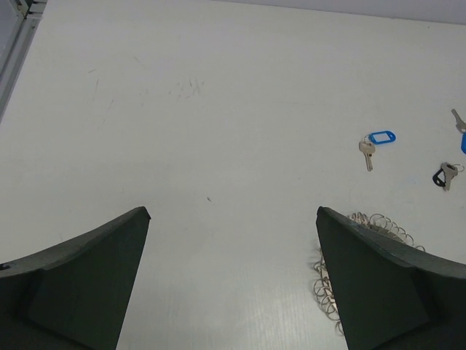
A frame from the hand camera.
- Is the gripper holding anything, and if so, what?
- Nothing that can be seen.
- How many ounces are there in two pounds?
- There are 32 ounces in two pounds.
- How far apart sideways are the gripper tips and the dark-grey-tagged key located at (443, 175), and in what direction? Report lengths in centimeters.
- Right: 33.2cm
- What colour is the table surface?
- The table surface is white.
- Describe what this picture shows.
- Two dark gripper fingers reach over a pale tabletop, with a few tagged keys on the right side and a cluster of thin metal rings partly behind the right finger.
